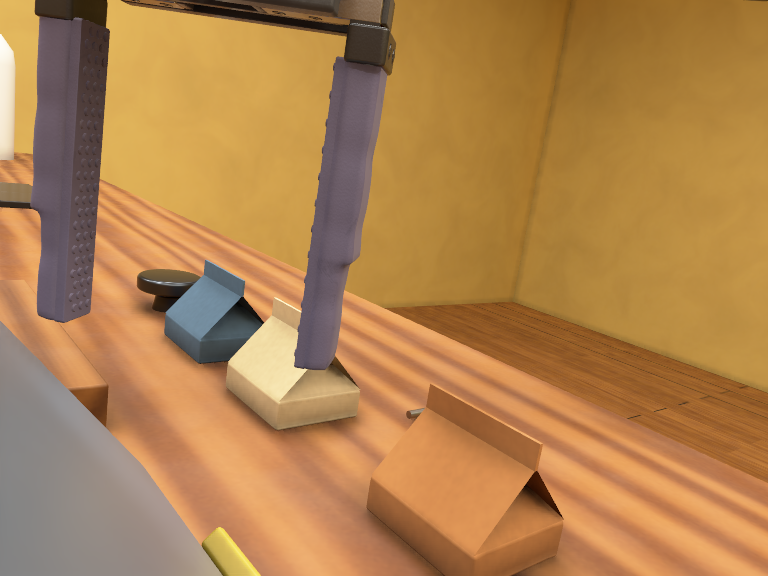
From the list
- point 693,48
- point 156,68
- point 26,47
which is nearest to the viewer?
point 26,47

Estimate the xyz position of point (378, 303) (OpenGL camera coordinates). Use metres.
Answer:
(-0.040, -0.113, -4.719)

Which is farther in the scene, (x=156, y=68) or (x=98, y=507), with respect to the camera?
(x=156, y=68)

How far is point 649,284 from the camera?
468.0 cm

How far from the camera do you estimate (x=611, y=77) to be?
192.26 inches

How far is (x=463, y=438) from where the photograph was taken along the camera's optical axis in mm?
338

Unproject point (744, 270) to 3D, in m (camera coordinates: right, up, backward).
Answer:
(2.318, 0.113, -4.176)

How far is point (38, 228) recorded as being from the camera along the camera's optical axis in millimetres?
973

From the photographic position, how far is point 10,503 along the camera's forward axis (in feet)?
0.237

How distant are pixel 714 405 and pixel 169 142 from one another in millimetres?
3361

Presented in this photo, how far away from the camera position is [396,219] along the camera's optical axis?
15.157ft

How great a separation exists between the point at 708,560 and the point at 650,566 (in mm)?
40

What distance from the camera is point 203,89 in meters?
3.543

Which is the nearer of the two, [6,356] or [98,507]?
[98,507]

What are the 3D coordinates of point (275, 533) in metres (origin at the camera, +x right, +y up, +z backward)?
(-0.054, -0.122, -0.323)

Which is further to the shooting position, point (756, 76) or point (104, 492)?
point (756, 76)

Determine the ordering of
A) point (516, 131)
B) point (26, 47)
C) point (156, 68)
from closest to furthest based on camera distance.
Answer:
1. point (26, 47)
2. point (156, 68)
3. point (516, 131)

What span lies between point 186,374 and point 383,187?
404.4 centimetres

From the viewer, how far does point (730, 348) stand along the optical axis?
4.252 m

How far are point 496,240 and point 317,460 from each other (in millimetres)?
5049

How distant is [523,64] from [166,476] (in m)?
5.131

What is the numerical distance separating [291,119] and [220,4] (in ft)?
12.654

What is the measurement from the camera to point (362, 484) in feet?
1.253
